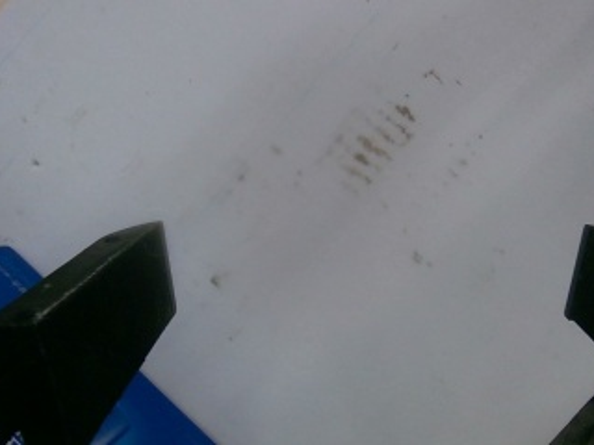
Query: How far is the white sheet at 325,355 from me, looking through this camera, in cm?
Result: 28.5 cm
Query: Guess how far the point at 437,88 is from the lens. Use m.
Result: 0.278 m
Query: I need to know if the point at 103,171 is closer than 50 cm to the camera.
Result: yes
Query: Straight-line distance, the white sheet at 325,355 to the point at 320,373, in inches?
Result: 0.5 in
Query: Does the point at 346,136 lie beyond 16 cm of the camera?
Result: yes
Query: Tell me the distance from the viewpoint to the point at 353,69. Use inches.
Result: 11.2 in
